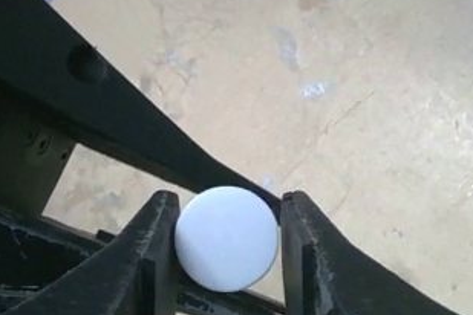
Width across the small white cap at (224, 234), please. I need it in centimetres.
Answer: Around 2.0 centimetres across.
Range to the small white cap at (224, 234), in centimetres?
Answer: 12.6 centimetres or so.
